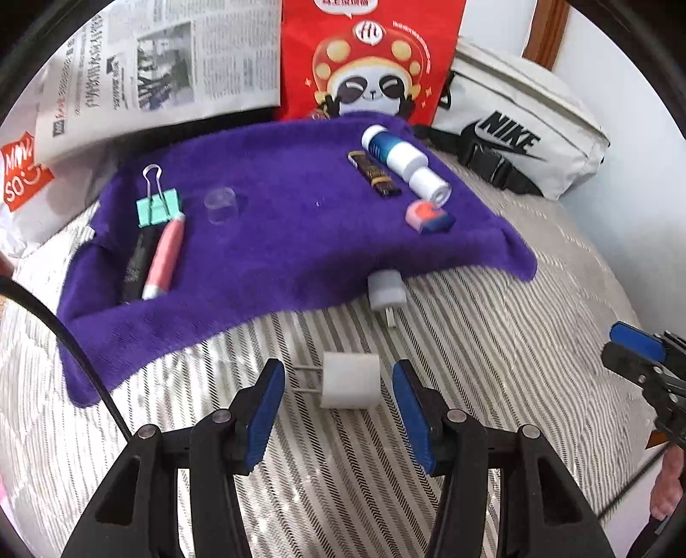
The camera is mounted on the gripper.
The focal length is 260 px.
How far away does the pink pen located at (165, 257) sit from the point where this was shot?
15.4 cm
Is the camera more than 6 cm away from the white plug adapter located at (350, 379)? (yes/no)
yes
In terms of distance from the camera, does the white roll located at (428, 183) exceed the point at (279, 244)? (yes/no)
yes
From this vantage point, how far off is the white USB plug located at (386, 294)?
15.5 cm
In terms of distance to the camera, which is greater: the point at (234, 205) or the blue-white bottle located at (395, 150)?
the blue-white bottle located at (395, 150)
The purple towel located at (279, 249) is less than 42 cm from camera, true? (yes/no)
yes
